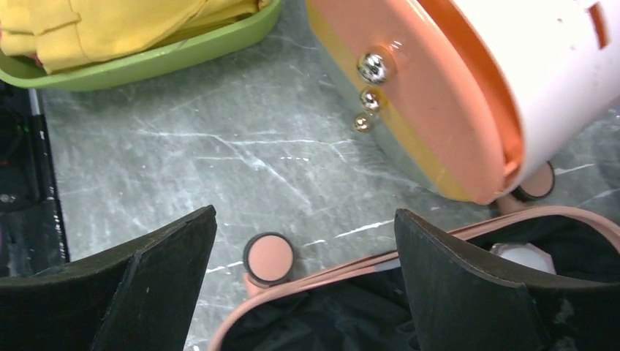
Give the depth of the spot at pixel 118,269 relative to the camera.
0.076 m.
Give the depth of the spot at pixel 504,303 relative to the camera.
0.061 m.
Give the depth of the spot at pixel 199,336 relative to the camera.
0.379 m.
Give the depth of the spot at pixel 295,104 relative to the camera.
0.405 m.
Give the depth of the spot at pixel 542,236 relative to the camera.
0.314 m.
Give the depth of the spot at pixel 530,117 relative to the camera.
0.153 m.
